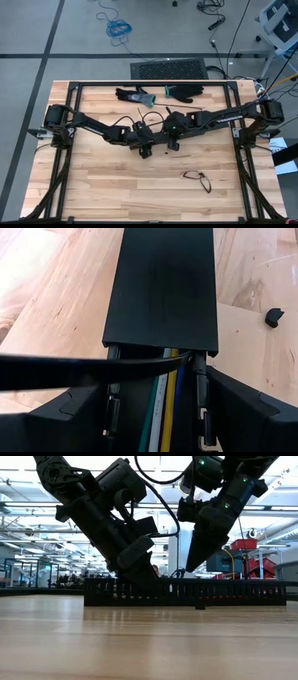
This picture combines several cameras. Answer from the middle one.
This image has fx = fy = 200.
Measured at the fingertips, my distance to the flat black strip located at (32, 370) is 7.7 cm.
